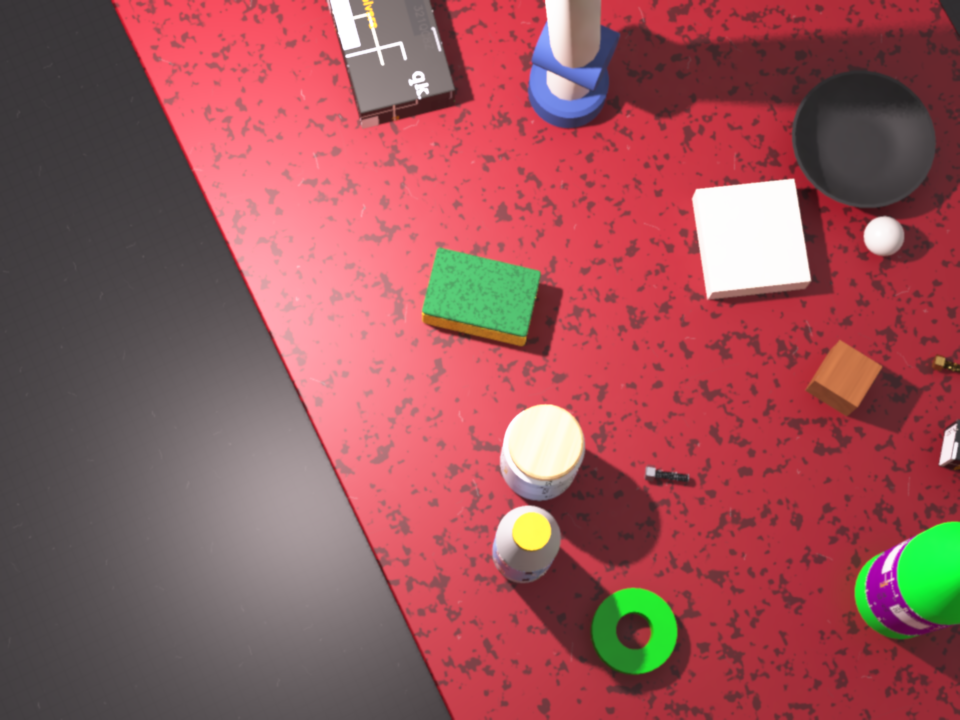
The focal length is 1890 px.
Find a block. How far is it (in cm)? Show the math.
Pixel: (843, 378)
Opposite edges: (827, 404), (859, 352)
Size in the image = sqrt((859 - 827)**2 + (404 - 352)**2) = 61 px
True size ~ 5.4 cm
Depth = focal length * true size / size in the image = 1890 * 5.4 / 61 = 167.3 cm
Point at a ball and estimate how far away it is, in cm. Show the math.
Pixel: (884, 236)
Opposite edges: (864, 236), (903, 236)
Size in the image = 903 - 864 = 39 px
True size ~ 3.4 cm
Depth = focal length * true size / size in the image = 1890 * 3.4 / 39 = 164.8 cm
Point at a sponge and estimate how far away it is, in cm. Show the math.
Pixel: (480, 296)
Opposite edges: (428, 284), (532, 308)
Size in the image = sqrt((532 - 428)**2 + (308 - 284)**2) = 107 px
True size ~ 9.2 cm
Depth = focal length * true size / size in the image = 1890 * 9.2 / 107 = 162.5 cm
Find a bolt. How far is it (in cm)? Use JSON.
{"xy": [664, 474], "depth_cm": 163.8}
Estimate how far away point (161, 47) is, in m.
1.720
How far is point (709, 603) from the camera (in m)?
1.623
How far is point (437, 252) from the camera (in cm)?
164.3
